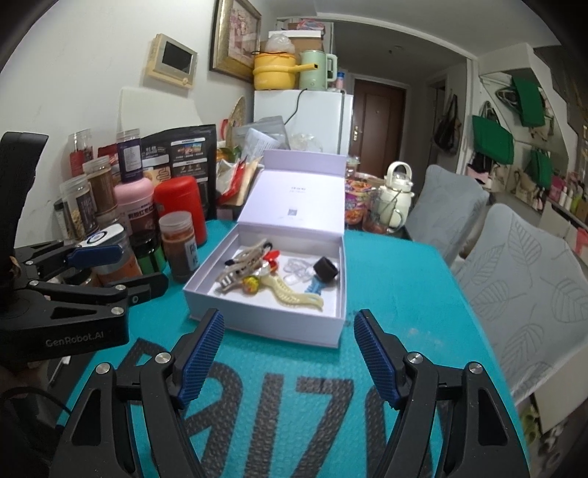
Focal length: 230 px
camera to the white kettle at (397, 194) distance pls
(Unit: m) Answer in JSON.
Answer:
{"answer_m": 0.542}
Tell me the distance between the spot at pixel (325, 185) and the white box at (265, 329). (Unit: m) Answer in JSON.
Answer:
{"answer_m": 0.384}
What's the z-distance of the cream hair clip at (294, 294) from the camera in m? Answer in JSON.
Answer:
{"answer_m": 0.345}
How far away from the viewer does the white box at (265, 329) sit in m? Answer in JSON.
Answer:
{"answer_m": 0.287}
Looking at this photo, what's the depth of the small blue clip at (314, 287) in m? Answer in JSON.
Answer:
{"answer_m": 0.370}
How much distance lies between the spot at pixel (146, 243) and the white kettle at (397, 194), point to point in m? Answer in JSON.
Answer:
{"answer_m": 0.596}
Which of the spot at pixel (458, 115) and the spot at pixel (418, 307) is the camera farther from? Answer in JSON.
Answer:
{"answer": "spot at pixel (458, 115)"}
